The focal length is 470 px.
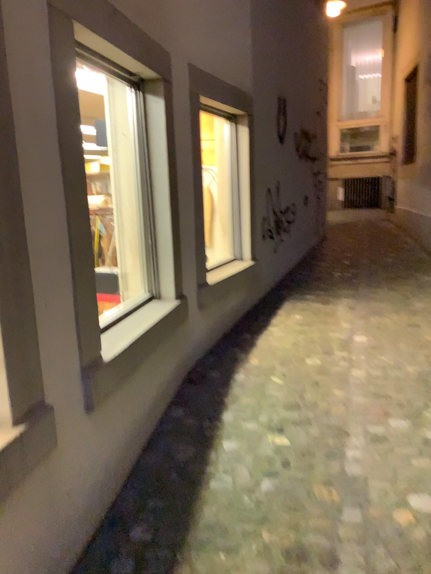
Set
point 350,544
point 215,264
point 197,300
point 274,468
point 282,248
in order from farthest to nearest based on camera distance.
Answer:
point 282,248 → point 215,264 → point 197,300 → point 274,468 → point 350,544

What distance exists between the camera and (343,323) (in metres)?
3.55

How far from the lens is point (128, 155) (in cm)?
261

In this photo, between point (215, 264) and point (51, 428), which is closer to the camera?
point (51, 428)

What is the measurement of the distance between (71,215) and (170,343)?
122 cm

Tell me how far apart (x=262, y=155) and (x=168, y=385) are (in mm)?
2343

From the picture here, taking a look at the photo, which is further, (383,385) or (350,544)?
(383,385)

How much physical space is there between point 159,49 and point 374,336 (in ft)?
7.46

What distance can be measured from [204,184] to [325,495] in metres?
2.02

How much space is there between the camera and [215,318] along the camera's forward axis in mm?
3260

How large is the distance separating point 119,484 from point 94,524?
237mm

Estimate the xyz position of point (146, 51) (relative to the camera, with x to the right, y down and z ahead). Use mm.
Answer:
(-315, -1054, 2176)

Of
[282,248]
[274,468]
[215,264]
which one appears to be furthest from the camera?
[282,248]

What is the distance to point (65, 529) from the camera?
60.4 inches

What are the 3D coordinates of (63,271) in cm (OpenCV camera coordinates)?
(-48, -3, 149)

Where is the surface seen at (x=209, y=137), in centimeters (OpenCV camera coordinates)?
(-4, -100, 329)

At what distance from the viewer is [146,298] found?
262 centimetres

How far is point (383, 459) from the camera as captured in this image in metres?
2.02

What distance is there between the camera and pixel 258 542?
1.63m

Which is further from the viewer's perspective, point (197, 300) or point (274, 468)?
point (197, 300)

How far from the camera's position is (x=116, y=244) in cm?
268

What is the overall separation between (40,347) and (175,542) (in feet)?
2.77

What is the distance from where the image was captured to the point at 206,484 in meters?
1.92
